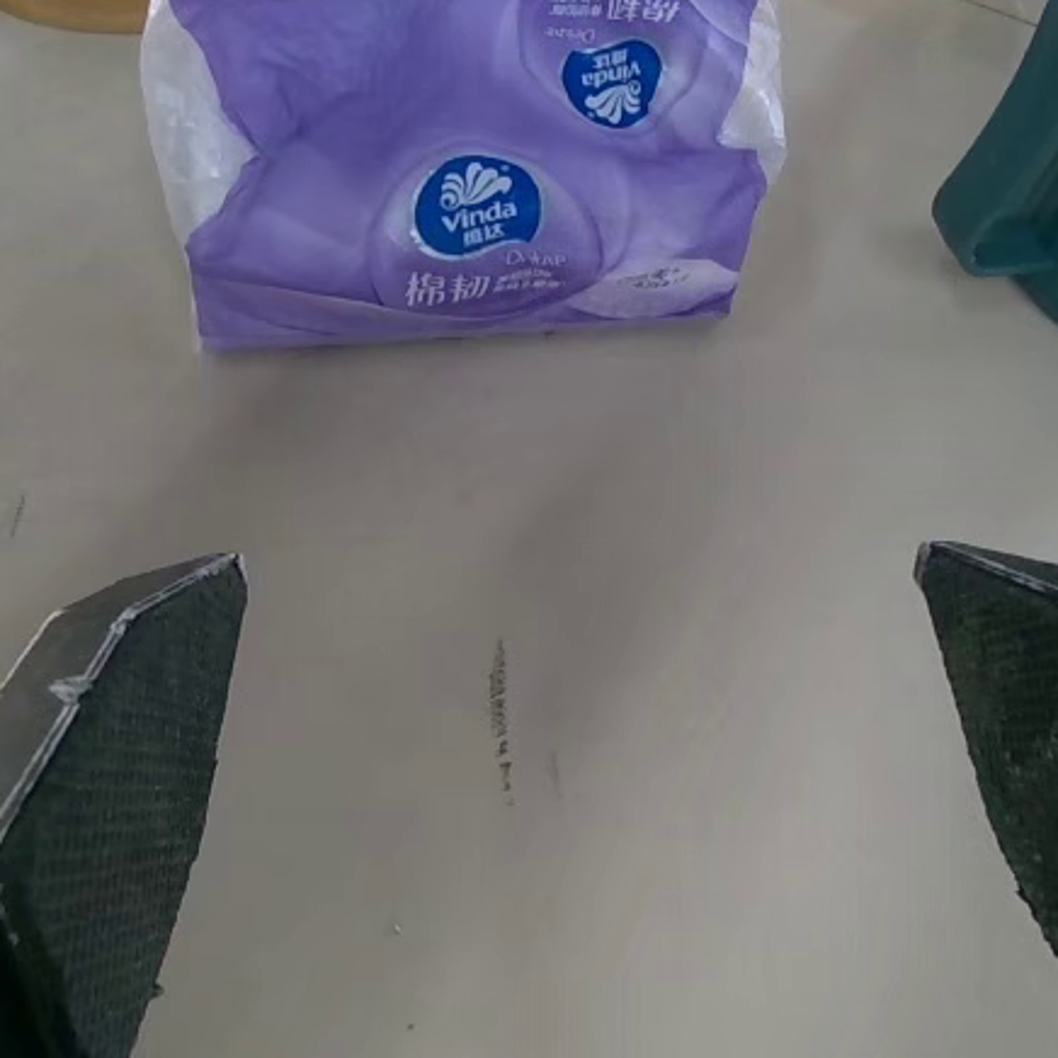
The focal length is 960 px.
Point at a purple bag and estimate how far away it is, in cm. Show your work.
Position in the image: (525, 141)
Opposite edges: (157, 153), (783, 147)
Size in the image = sqrt((783 - 157)^2 + (153 - 147)^2) = 626 px
True size: about 12.7 cm
Depth = focal length * true size / size in the image = 960 * 12.7 / 626 = 19.5 cm
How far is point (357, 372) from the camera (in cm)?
20.8
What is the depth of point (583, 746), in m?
0.167
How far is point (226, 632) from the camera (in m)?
0.095
